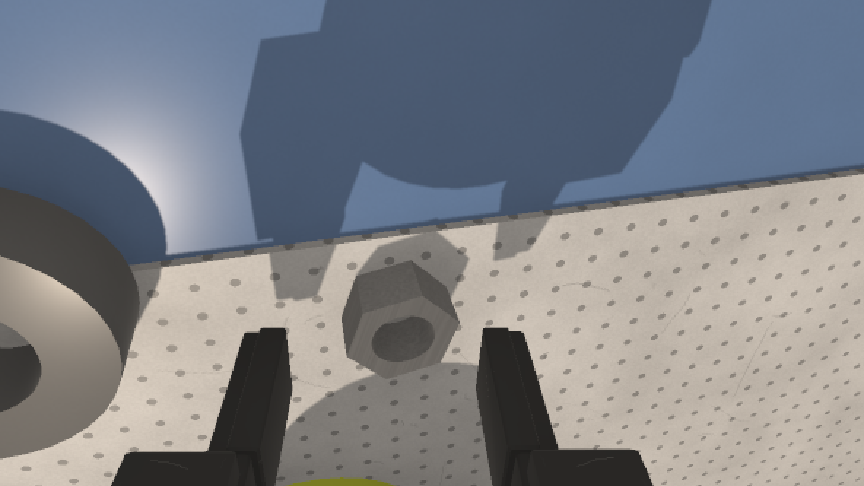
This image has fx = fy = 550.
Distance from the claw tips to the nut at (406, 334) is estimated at 22 millimetres.
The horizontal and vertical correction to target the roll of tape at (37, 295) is 65 millimetres to the left and 29 millimetres up.
